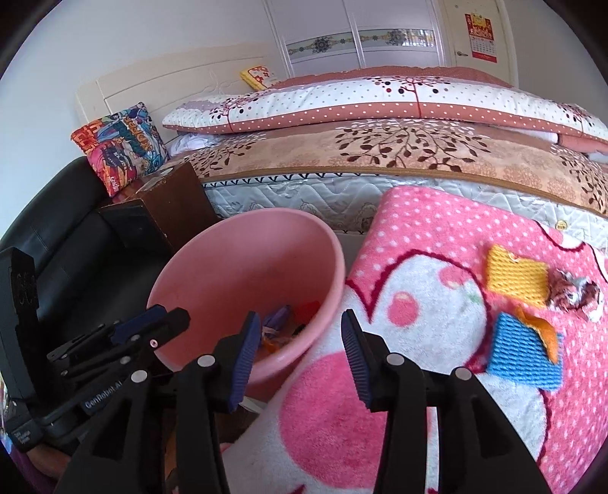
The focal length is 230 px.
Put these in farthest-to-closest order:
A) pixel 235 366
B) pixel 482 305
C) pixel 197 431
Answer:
pixel 482 305 > pixel 235 366 > pixel 197 431

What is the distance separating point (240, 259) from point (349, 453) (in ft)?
0.931

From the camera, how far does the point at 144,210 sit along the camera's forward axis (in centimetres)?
46.3

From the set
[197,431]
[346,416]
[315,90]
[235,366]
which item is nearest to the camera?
[197,431]

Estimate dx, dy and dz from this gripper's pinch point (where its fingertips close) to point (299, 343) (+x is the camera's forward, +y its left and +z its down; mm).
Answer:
(27, 3, 23)

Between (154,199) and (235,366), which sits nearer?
(235,366)

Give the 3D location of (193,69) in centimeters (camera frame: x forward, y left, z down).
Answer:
(98.4, 67.4, -117.3)

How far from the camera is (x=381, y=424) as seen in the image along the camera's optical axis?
126 mm

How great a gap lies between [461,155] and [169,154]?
3.704 ft

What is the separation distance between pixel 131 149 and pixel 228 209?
543 mm

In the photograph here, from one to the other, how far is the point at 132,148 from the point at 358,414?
1058 millimetres

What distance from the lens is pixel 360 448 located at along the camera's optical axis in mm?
116

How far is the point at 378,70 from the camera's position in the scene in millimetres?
1100

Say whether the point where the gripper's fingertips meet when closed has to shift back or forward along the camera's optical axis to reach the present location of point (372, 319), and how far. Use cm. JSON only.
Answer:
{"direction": "forward", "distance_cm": 5.5}

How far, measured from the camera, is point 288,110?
24.34 inches

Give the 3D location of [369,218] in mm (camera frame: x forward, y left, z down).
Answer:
(525, -157, -92)

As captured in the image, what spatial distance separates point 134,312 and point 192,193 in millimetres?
353

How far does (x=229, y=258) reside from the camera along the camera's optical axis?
32.7 centimetres

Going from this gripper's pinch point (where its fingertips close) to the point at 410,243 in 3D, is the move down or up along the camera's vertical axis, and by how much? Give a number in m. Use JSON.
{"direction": "up", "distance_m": 0.052}

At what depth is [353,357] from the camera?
9.6cm

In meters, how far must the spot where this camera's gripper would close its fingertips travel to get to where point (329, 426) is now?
0.084

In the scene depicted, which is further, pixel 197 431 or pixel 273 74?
pixel 273 74

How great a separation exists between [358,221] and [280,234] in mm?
296

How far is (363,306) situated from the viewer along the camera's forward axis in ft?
0.621

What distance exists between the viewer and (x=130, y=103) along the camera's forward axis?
70.9cm

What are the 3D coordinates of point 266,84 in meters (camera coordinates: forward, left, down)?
(1.394, 0.266, -1.304)

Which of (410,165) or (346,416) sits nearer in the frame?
(346,416)
